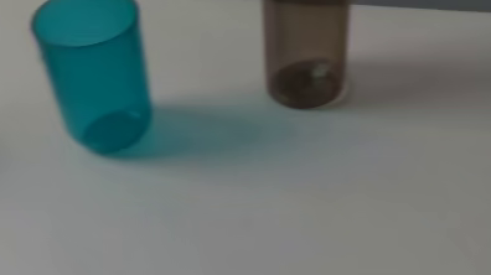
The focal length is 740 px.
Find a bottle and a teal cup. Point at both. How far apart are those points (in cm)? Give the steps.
Bottle: at (306, 11), depth ≈ 51.2 cm
Teal cup: at (96, 67), depth ≈ 48.8 cm
Difference in the image plane ≈ 14.5 cm
Depth difference = 51.2 - 48.8 = 2.4 cm
Straight-line distance = sqrt(difference in the image plane^2 + depth difference^2) = sqrt(14.5^2 + 2.4^2) = 14.7 cm
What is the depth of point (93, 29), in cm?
53.4
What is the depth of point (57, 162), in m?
0.542
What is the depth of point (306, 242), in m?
0.486
